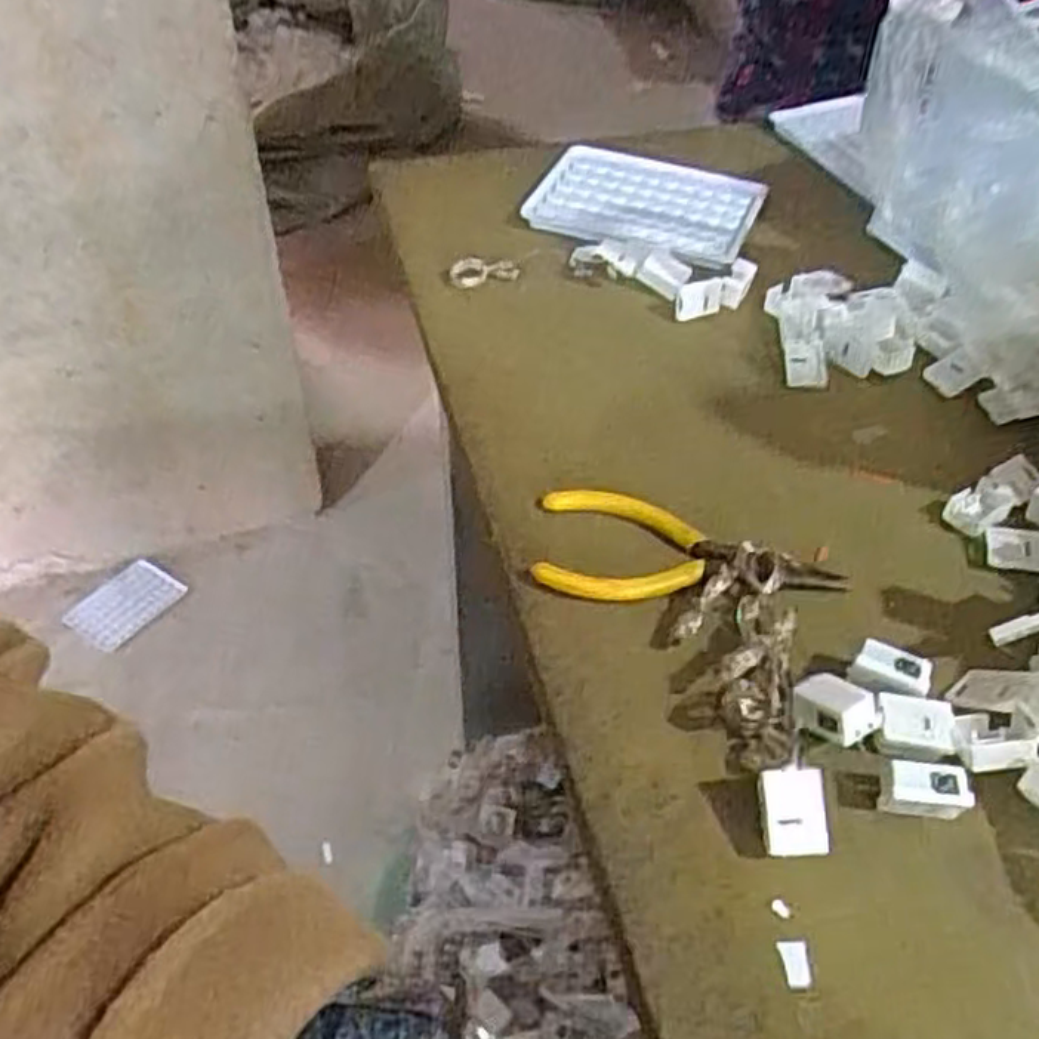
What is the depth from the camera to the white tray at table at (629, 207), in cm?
60.1
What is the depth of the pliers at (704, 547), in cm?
41.9
